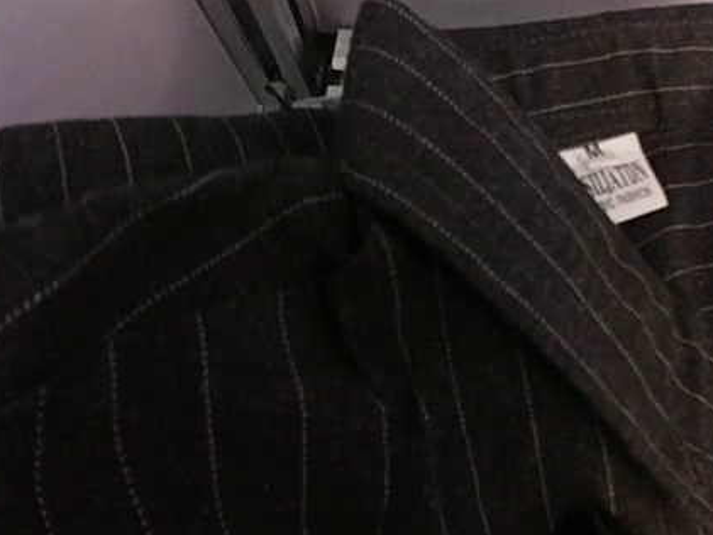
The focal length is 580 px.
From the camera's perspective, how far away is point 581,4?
194mm

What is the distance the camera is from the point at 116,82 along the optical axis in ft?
0.516

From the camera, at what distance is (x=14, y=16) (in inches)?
4.25

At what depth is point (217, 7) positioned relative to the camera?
20.0 cm

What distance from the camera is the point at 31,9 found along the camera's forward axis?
113mm

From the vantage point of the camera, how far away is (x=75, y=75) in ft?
0.447

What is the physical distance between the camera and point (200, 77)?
0.211m

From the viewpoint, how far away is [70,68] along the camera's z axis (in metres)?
0.134

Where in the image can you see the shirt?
(353, 358)
